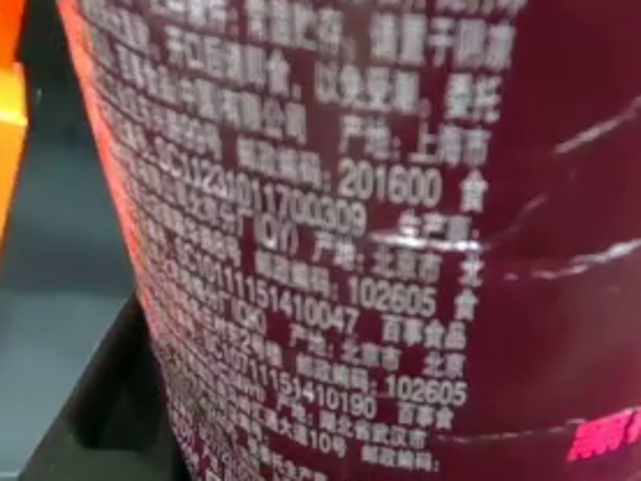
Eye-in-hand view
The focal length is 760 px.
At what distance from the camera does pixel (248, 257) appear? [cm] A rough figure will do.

6 centimetres.

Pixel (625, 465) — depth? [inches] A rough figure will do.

3 inches.

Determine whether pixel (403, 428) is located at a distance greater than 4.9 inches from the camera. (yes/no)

No.

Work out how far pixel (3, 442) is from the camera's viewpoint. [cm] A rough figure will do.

35 centimetres.

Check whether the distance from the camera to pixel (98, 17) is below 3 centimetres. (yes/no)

No.

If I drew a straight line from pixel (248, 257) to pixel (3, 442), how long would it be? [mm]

338 millimetres.

